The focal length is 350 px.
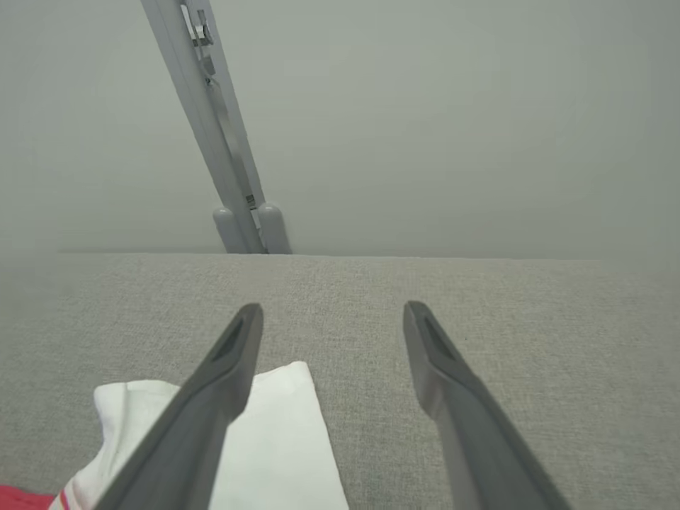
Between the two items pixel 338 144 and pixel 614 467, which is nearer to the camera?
pixel 614 467

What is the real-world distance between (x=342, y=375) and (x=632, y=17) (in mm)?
415

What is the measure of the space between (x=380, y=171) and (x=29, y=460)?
446 millimetres

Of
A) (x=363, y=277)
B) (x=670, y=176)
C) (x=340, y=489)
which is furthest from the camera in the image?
(x=670, y=176)

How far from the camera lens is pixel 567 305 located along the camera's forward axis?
268 millimetres

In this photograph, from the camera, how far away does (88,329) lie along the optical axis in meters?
0.273

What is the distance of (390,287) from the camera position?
0.291m

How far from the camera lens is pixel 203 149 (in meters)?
0.499

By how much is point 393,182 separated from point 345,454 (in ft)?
1.238

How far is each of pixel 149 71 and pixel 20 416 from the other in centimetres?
39.9

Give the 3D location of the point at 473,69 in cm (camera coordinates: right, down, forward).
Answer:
(14.3, -19.9, 37.3)

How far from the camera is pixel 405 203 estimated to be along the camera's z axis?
0.515 metres

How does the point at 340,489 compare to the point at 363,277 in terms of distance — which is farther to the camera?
the point at 363,277

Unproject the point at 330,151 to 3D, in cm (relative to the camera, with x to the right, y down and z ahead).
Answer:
(-1.4, -14.1, 47.6)

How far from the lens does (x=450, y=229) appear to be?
1.754 feet

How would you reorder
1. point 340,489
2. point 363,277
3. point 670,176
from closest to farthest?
point 340,489, point 363,277, point 670,176

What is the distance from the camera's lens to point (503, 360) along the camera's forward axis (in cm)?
23.2

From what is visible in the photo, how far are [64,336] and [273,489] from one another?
0.217 m

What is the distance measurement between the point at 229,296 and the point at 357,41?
0.984 feet

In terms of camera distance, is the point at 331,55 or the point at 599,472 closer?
the point at 599,472

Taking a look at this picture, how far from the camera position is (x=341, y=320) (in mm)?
264

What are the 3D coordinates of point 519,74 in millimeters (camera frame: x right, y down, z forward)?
(190, -192, 369)

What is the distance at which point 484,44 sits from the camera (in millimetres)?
355
